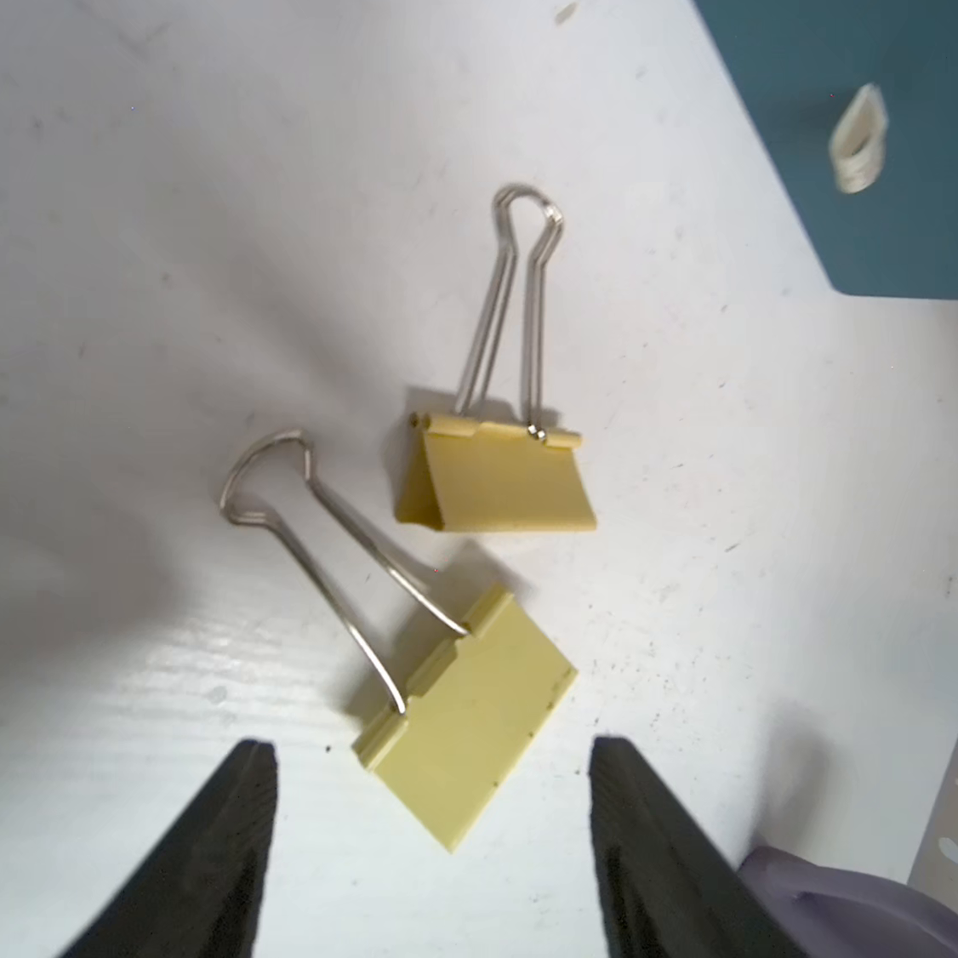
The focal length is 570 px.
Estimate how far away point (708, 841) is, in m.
0.070
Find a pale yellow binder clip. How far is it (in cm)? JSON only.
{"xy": [441, 747], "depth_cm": 13.5}
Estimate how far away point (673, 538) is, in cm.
20.7
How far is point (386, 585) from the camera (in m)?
0.142
